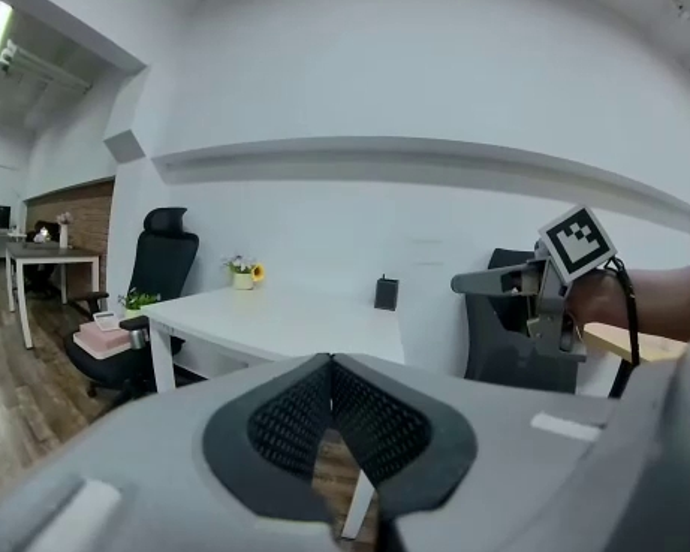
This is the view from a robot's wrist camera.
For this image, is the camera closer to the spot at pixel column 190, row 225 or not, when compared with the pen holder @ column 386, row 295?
no
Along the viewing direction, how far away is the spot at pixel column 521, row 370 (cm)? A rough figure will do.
About 73 cm from the camera.
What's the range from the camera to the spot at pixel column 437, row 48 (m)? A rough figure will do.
That's 0.72 m.
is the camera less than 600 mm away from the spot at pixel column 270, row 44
no
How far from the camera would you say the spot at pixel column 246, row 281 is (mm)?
1014 mm or so.
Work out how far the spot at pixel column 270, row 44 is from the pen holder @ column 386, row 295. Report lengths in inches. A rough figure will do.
Just about 59 in.
